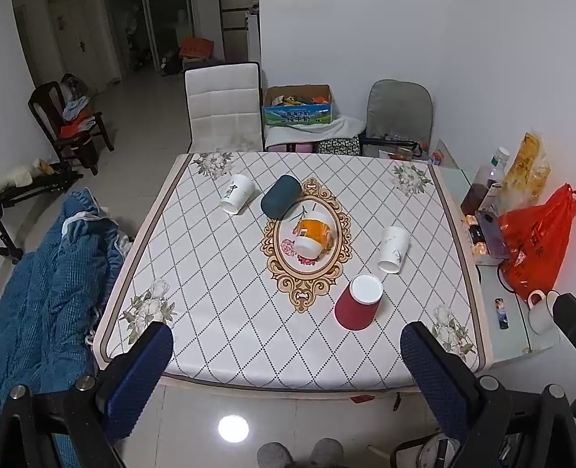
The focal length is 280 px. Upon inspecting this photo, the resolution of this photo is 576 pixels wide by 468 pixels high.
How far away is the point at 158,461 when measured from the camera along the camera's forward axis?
79.6 centimetres

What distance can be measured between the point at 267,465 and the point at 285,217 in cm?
93.3

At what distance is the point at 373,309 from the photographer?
471mm

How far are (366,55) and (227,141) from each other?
2.871 feet

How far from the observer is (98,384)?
0.06 metres

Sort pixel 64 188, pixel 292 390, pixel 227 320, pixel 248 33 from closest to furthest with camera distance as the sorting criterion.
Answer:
1. pixel 292 390
2. pixel 227 320
3. pixel 64 188
4. pixel 248 33

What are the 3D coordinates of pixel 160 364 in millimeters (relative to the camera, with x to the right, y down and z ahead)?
(-49, 50, 91)

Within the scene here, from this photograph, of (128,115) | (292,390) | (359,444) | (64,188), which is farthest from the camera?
(128,115)

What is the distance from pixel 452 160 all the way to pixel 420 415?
3.939ft

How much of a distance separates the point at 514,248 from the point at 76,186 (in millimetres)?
2830

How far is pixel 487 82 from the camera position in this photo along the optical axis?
0.78 m

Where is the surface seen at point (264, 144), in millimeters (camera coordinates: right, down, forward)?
(-124, -470, 1422)

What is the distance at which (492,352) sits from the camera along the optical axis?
0.46m

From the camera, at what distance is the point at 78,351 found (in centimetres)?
76.3

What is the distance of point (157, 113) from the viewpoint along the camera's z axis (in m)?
2.65

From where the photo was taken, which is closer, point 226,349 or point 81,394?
point 81,394

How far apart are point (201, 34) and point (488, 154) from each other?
12.971 feet

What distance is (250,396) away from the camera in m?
0.49

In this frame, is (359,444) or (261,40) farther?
(261,40)

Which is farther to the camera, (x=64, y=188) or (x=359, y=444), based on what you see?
(x=64, y=188)

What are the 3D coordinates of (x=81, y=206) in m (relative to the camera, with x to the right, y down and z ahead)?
(-0.928, -0.131, 1.007)

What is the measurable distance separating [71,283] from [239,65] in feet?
4.06

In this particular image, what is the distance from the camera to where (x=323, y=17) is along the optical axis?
1.06m
